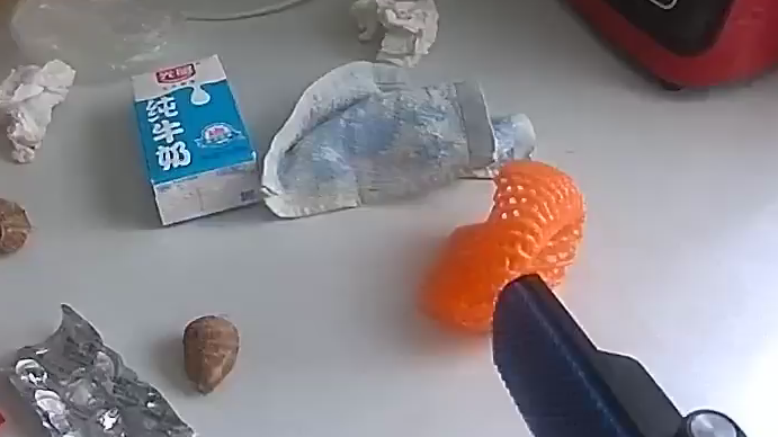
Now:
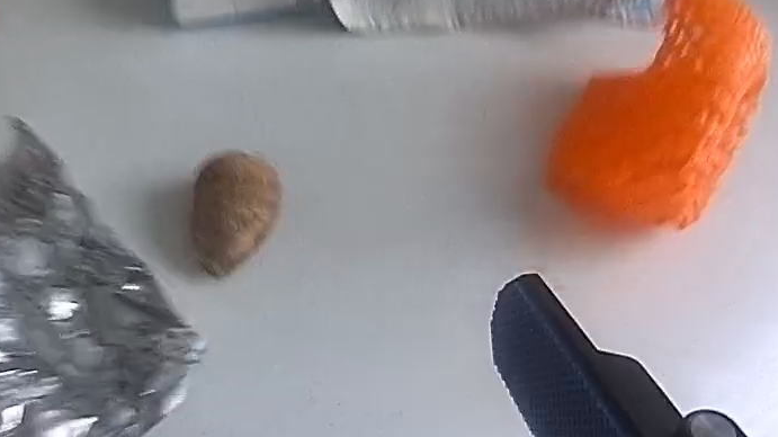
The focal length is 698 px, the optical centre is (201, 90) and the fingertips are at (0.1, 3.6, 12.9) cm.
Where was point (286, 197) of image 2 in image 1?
[242, 342]
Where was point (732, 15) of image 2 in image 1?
[544, 177]
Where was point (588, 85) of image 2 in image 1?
[450, 237]
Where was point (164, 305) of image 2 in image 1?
[172, 414]
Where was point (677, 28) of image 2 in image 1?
[498, 199]
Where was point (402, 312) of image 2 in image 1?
[326, 407]
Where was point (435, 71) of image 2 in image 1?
[344, 241]
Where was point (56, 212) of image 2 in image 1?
[97, 363]
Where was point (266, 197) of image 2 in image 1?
[228, 343]
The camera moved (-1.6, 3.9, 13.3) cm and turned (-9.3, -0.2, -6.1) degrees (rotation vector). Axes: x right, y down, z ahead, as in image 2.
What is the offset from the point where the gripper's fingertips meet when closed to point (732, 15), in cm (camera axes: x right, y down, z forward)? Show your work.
Same point in image 1: (544, 177)
Lens distortion: too large to triangulate
Estimated depth ≈ 18.8 cm
Right of the camera ≈ 18.4 cm
Down from the camera ≈ -2.6 cm
Offset = (right, down, depth) - fingertips = (18.4, -2.6, 18.8) - (0.1, 3.6, 12.9) = (18.3, -6.2, 5.9) cm
If I closed now, would that point be between the fingertips? no
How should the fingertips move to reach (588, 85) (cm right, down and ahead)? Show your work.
Same point in image 1: (450, 237)
Lens distortion: too large to triangulate
Estimated depth ≈ 24.7 cm
Right of the camera ≈ 15.4 cm
Down from the camera ≈ -0.2 cm
Offset = (right, down, depth) - fingertips = (15.4, -0.2, 24.7) - (0.1, 3.6, 12.9) = (15.3, -3.8, 11.8) cm
If I closed now, would that point be between the fingertips? no
